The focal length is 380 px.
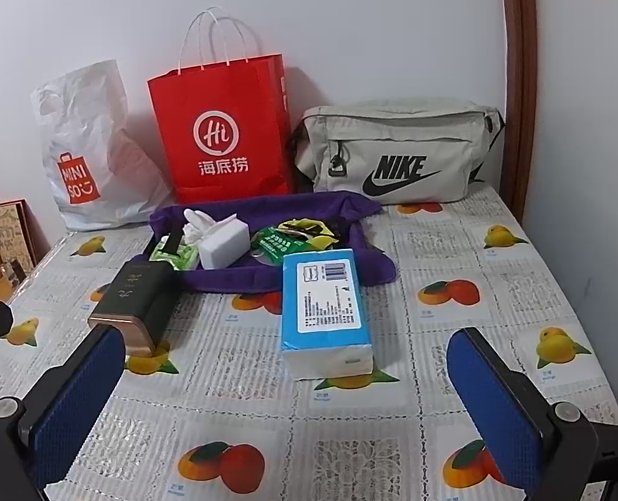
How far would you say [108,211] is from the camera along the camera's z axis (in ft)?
2.16

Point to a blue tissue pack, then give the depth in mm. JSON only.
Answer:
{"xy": [325, 308], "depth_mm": 401}

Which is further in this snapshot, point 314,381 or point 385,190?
point 385,190

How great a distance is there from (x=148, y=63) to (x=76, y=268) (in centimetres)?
44.6

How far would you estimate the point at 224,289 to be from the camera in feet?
1.68

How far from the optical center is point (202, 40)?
65.2 centimetres

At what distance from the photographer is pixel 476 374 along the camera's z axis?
98mm

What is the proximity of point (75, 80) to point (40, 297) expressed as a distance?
38.3cm

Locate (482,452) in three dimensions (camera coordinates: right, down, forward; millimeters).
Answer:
(165, 192, 294)

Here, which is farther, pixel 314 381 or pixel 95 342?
pixel 314 381

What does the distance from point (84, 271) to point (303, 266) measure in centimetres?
40.9

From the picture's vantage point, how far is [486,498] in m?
0.26

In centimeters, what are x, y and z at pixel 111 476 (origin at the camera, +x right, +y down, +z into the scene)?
(-19.1, 23.2, 29.3)

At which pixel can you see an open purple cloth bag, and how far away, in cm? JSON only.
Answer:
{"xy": [218, 278], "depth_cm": 50.6}

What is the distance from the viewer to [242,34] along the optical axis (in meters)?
0.65

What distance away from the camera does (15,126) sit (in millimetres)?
736

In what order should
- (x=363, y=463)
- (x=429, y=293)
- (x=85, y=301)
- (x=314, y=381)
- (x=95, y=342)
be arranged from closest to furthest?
(x=95, y=342) < (x=363, y=463) < (x=314, y=381) < (x=429, y=293) < (x=85, y=301)

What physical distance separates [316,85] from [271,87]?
150 millimetres

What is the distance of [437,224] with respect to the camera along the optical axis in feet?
2.03
